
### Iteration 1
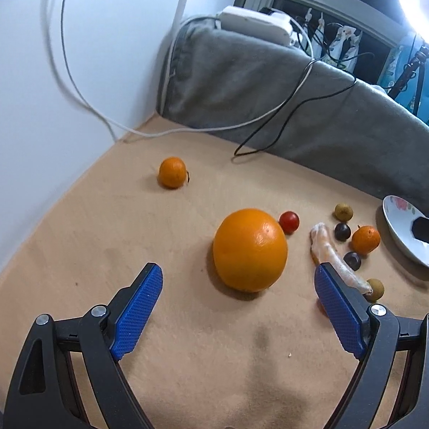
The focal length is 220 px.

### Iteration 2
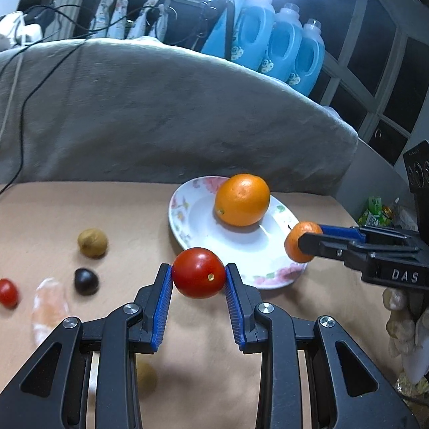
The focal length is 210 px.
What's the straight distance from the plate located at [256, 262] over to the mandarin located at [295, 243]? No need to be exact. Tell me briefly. roughly 0.07 meters
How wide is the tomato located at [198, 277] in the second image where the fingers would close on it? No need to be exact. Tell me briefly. Best guess: 0.03 meters.
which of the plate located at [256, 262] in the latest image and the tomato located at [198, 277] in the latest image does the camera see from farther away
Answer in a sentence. It would be the plate.
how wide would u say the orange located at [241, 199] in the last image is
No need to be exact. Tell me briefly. Around 0.07 meters across.
